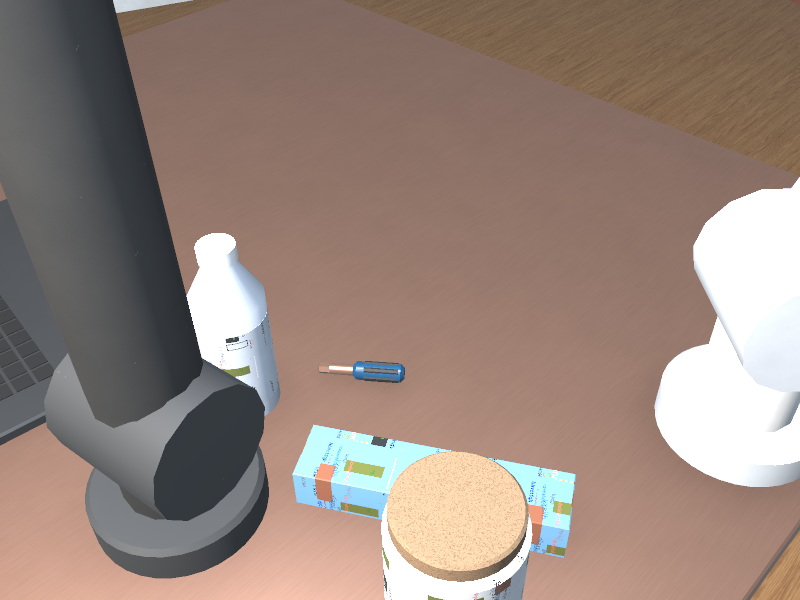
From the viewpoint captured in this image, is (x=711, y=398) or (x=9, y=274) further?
(x=9, y=274)

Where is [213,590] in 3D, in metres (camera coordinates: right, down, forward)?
(-0.131, 0.204, 0.590)

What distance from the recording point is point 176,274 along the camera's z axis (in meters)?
0.50

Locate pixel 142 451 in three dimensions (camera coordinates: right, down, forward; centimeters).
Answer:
(-15.9, 9.3, 51.8)

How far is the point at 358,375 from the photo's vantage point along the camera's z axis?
72.9 centimetres

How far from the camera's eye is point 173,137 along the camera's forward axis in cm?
106.1

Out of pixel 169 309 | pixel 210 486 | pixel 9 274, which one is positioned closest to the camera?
pixel 169 309

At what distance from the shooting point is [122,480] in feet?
1.76

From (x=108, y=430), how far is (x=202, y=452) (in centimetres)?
6.0

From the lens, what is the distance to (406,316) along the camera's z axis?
802 millimetres

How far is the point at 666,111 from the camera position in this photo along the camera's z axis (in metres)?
2.43

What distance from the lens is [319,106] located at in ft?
3.66

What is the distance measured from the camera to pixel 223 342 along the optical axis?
643mm

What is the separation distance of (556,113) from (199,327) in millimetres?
634

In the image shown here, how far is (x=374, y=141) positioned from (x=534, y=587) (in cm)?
62.1

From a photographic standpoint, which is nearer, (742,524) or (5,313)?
(742,524)

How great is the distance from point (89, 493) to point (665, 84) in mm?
2337
